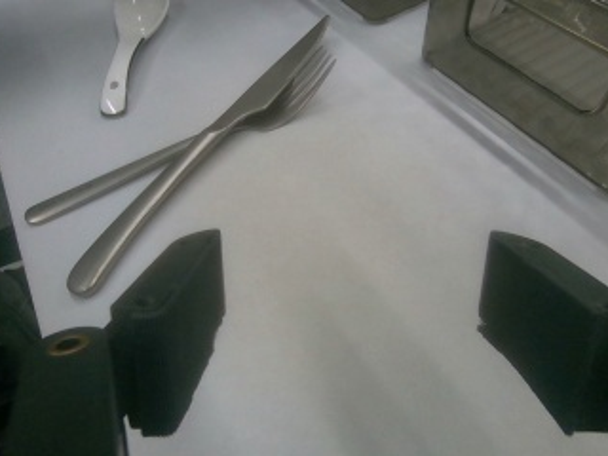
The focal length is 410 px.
Input: what depth is the spot at [601, 388] at
[A] 4.2 centimeters
[B] 2.5 centimeters
[C] 6.9 centimeters
[D] 11.4 centimeters
Output: [C] 6.9 centimeters
Input: Could you estimate how far the spot at [202, 177] is from the camera?
[A] 110.7 centimeters
[B] 10.5 centimeters
[C] 23.0 centimeters
[D] 50.4 centimeters
Output: [C] 23.0 centimeters
Input: Estimate how far from the lens the spot at [173, 65] is.
[A] 28.7 centimeters
[B] 74.1 centimeters
[C] 46.1 centimeters
Output: [A] 28.7 centimeters
Input: Need the closer of the spot at [601, 409] and the spot at [149, 67] to the camera.
[A] the spot at [149, 67]
[B] the spot at [601, 409]
Output: [B] the spot at [601, 409]
Input: How much farther into the scene does the spot at [356, 23] lie than the spot at [510, 297]?
[A] 5.1 centimeters
[B] 20.7 centimeters
[C] 2.5 centimeters
[D] 10.3 centimeters
Output: [B] 20.7 centimeters
Input: Give an estimate of the distance between the spot at [356, 23] and the spot at [601, 388].
[A] 28.7 centimeters
[B] 15.9 centimeters
[C] 4.8 centimeters
[D] 8.7 centimeters
Output: [A] 28.7 centimeters
